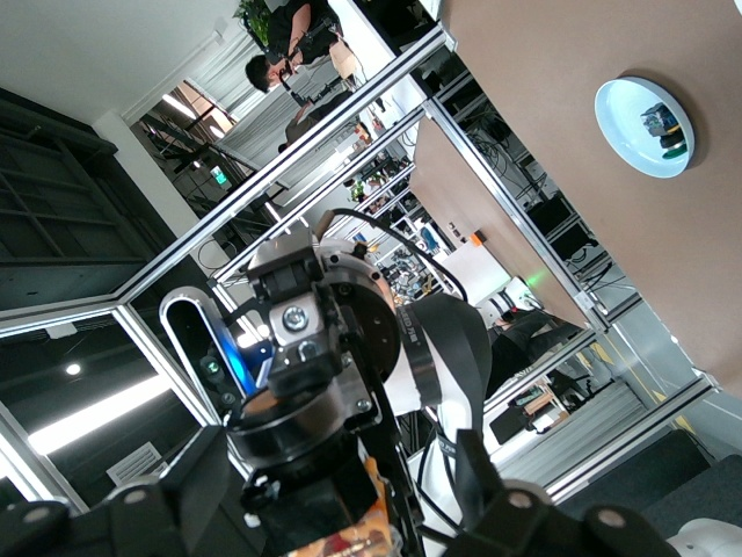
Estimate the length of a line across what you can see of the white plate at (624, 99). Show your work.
Real size ~ 18.0 cm
Opposite edges: (604, 84), (686, 166)
Size in the image = sqrt((686 - 604)**2 + (166 - 84)**2) = 116 px
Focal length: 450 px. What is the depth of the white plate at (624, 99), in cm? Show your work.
Distance from the camera = focal length * real size / size in the image = 450 * 18.0 / 116 = 69.8 cm
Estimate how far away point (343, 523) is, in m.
0.131
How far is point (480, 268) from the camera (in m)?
2.663
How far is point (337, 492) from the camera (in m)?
0.131
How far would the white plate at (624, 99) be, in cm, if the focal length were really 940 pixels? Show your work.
Distance from the camera = focal length * real size / size in the image = 940 * 18.0 / 116 = 145.9 cm
